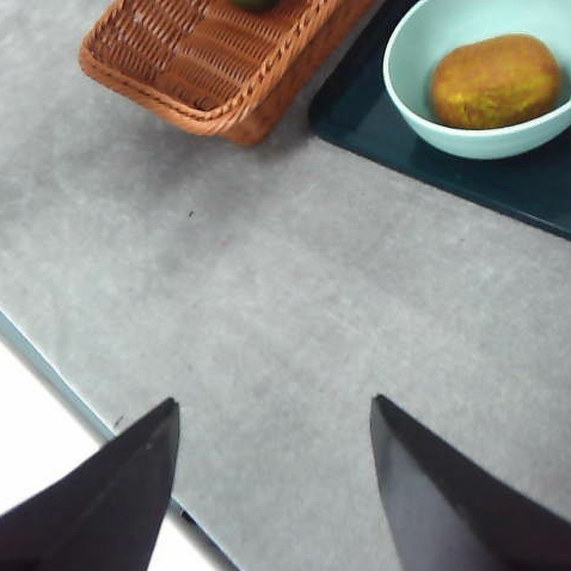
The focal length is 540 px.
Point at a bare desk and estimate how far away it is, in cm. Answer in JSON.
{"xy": [275, 311], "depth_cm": 34.8}
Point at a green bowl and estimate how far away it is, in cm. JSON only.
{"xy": [424, 100], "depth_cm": 34.0}
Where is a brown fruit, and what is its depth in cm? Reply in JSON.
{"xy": [496, 80], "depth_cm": 29.8}
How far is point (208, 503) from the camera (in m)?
0.32
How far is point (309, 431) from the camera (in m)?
0.31
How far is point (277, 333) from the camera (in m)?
0.34
